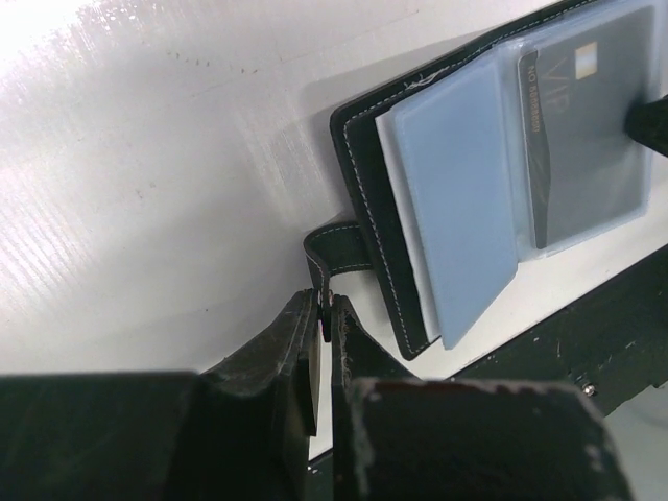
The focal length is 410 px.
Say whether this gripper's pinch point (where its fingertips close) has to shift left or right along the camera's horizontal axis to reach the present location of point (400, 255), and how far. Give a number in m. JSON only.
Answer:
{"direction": "right", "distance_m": 0.027}

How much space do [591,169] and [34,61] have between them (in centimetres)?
20.1

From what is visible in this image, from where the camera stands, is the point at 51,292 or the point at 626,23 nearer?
the point at 51,292

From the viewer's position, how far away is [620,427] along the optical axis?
12.57 inches

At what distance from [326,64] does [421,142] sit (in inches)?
1.55

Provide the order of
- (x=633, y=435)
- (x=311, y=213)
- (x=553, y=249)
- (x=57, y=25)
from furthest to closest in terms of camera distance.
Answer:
(x=633, y=435), (x=553, y=249), (x=311, y=213), (x=57, y=25)

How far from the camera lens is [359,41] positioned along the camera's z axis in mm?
131

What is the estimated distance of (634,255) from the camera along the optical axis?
0.238m

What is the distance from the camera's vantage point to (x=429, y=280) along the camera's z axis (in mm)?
152

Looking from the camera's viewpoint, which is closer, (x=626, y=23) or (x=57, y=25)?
(x=57, y=25)

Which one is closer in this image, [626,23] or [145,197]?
[145,197]

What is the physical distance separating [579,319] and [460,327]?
120mm

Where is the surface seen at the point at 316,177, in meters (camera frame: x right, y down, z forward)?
(-0.008, -0.027, 0.144)

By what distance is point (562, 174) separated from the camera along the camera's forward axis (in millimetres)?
172

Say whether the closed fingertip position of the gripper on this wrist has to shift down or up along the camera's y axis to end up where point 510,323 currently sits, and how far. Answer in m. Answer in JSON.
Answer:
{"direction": "down", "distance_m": 0.021}

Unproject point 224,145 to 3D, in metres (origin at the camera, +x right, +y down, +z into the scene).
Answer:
(-0.036, -0.034, 0.128)

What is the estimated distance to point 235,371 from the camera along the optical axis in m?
0.076

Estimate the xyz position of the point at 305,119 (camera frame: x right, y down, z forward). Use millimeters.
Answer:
(-11, -44, 134)

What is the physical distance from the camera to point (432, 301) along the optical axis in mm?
158

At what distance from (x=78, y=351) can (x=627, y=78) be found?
232 mm

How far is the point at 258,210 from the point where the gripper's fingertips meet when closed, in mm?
40

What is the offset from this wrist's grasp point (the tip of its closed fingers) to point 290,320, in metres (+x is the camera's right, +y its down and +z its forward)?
(-0.008, 0.002, -0.040)

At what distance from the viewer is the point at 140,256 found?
0.132m

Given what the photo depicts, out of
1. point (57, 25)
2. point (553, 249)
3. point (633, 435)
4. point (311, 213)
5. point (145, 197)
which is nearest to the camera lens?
point (57, 25)

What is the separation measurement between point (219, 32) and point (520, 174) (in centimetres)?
12.5

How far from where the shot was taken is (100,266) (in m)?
0.128

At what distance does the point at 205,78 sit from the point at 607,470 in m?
0.126
